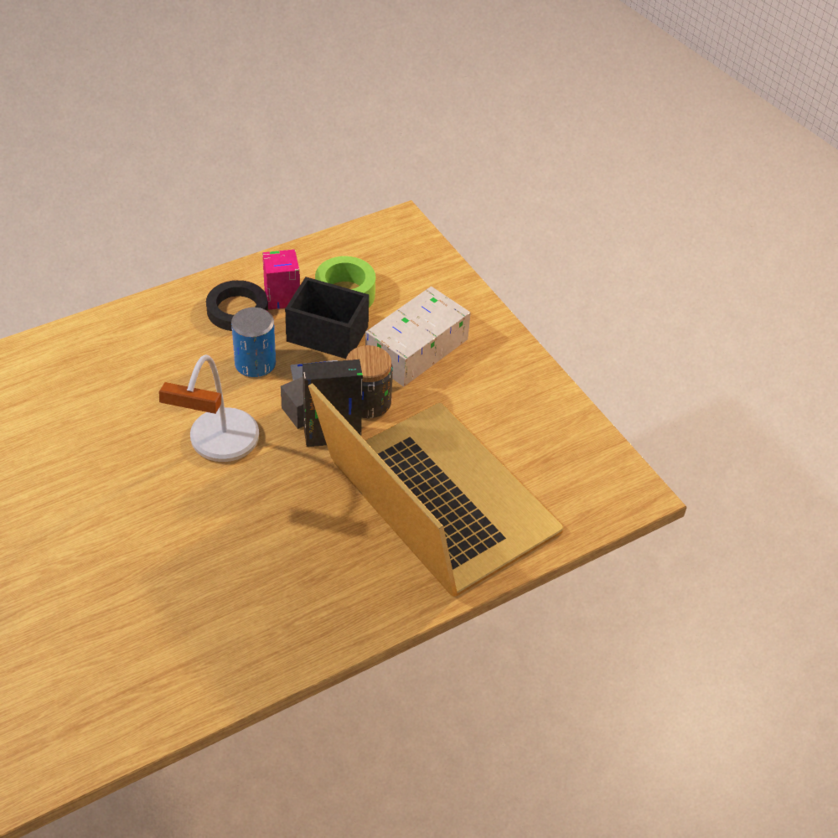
The actual length of the can is close to 0.4 feet.
